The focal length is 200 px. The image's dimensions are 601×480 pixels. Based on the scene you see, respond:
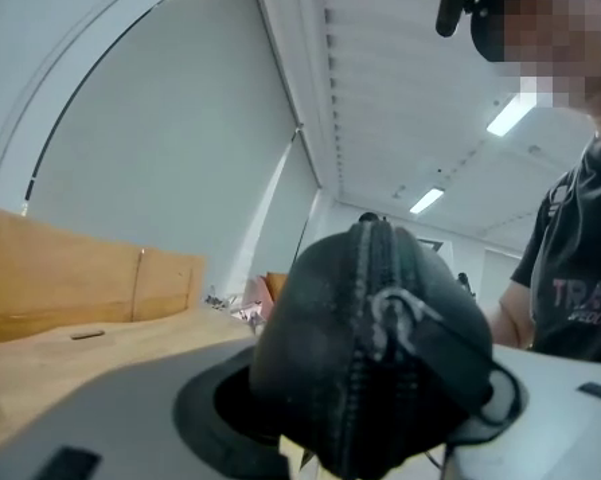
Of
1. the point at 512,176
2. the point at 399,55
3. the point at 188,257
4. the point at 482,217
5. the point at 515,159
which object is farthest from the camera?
the point at 482,217

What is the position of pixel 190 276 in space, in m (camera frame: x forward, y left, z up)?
(0.981, 0.545, -0.176)

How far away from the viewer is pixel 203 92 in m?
0.95

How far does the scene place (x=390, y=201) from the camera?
151.69 inches

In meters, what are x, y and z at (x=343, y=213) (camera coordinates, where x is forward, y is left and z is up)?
(4.416, -0.942, 0.604)

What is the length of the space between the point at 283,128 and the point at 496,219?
13.495ft

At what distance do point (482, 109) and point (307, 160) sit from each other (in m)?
2.36

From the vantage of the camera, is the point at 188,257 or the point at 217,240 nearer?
the point at 188,257

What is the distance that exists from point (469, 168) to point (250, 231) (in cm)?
284.0

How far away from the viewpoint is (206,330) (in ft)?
2.65

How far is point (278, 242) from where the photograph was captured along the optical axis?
9.084 ft

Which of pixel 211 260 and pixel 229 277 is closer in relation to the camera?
pixel 211 260

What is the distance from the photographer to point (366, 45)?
122.5 cm

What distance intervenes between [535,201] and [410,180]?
211.5cm

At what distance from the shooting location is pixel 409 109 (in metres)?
1.68

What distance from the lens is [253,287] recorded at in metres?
2.10

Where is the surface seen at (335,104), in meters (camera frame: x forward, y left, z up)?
(2.083, -0.341, 1.596)

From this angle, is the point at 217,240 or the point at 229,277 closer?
the point at 217,240

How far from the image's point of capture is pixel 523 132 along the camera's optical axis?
1.08 metres

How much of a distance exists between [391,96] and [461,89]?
27.34 inches

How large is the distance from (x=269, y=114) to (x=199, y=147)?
828mm

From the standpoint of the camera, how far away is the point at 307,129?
2352 mm

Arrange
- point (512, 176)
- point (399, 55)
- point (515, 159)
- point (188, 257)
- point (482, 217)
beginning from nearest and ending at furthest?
point (188, 257) < point (399, 55) < point (515, 159) < point (512, 176) < point (482, 217)
